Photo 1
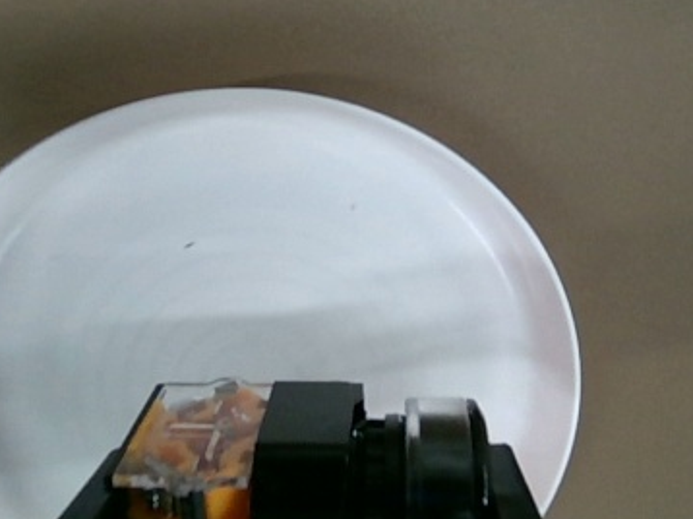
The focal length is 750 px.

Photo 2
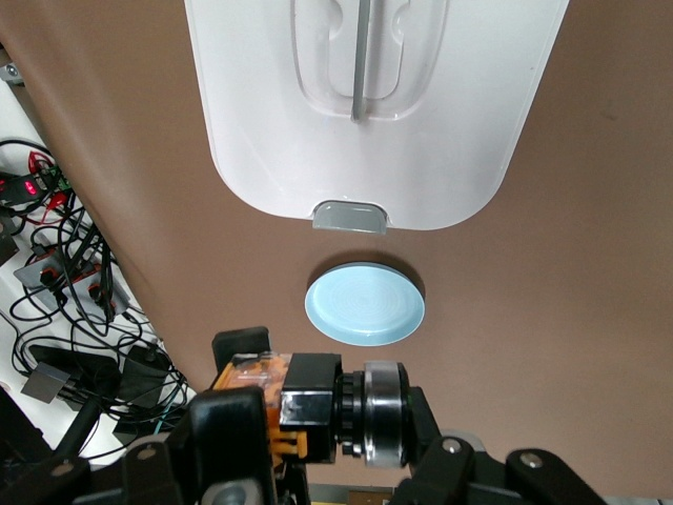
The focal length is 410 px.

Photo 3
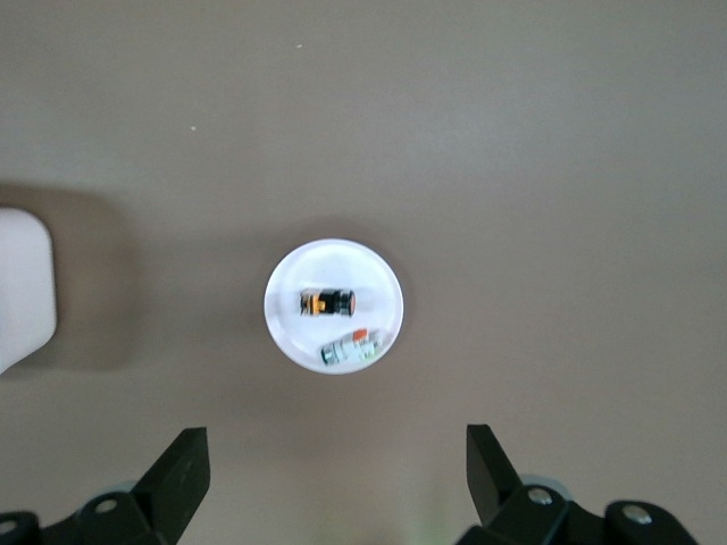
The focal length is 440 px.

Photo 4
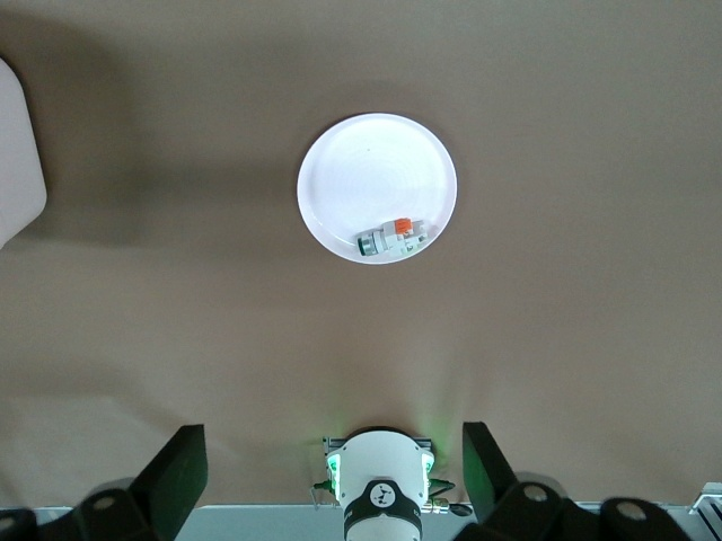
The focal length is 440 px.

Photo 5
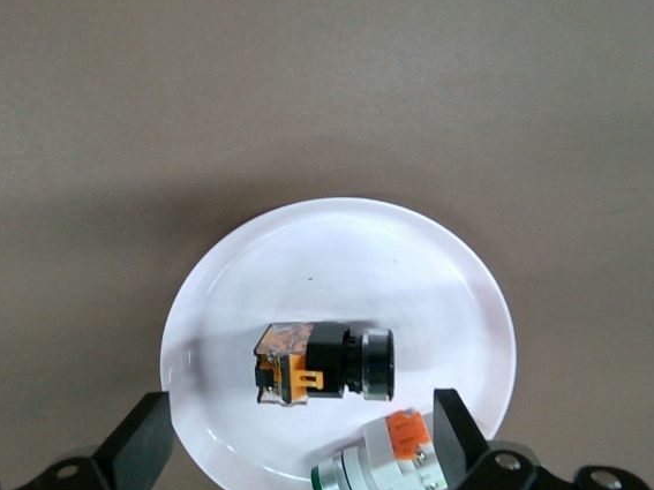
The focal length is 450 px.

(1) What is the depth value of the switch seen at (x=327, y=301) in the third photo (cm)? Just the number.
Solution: 57.0
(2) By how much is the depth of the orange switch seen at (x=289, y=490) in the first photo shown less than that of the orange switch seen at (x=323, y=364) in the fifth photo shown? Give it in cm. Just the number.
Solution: 8.2
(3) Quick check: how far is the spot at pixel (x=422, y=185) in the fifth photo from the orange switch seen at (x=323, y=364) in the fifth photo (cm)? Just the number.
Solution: 10.4
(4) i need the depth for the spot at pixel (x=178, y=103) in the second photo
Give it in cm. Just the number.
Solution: 46.4
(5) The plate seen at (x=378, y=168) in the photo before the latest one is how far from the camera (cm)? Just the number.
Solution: 50.6
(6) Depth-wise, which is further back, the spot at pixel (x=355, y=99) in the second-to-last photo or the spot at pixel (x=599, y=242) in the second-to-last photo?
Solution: spot at pixel (x=599, y=242) in the second-to-last photo
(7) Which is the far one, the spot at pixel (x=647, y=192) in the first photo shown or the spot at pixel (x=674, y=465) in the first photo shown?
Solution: spot at pixel (x=674, y=465) in the first photo shown
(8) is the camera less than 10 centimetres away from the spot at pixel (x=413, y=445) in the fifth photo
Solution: No
